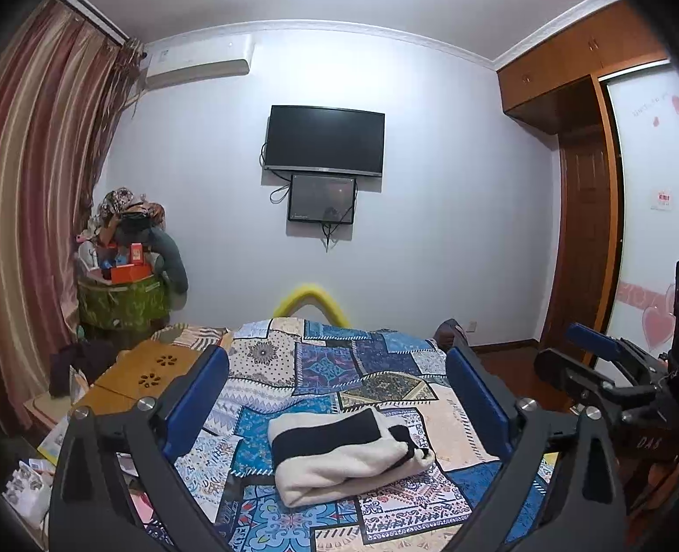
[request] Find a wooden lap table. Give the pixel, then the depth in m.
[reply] (140,379), 0.61 meters
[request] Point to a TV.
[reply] (325,141)
